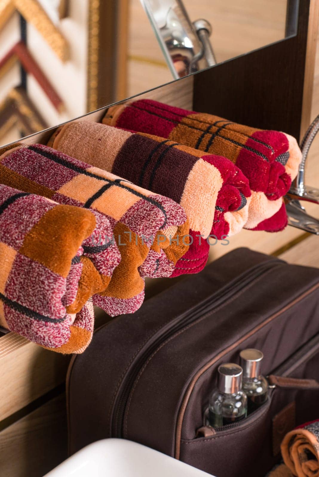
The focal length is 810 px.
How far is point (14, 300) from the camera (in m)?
0.627
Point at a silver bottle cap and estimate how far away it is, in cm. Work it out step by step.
Position in the image: (229, 378)
Opposite edges: (229, 393), (230, 362)
Apparent size = sqrt((230 - 229)^2 + (393 - 362)^2) = 31 px
Real size: about 3.1 cm
Depth = focal length * real size / apparent size = 810 * 3.1 / 31 = 81.0 cm
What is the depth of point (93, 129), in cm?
77.1
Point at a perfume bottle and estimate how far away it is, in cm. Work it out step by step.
Position in the image: (253, 379)
Opposite edges: (249, 348), (257, 408)
Apparent size = sqrt((257 - 249)^2 + (408 - 348)^2) = 61 px
Real size: about 6.5 cm
Depth = focal length * real size / apparent size = 810 * 6.5 / 61 = 86.3 cm
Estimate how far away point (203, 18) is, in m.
0.745
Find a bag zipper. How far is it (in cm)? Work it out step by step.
Position in the image: (180, 325)
Opposite edges: (111, 433), (274, 258)
Apparent size = sqrt((274 - 111)^2 + (433 - 258)^2) = 239 px
Real size: about 26.5 cm
Depth = focal length * real size / apparent size = 810 * 26.5 / 239 = 89.8 cm
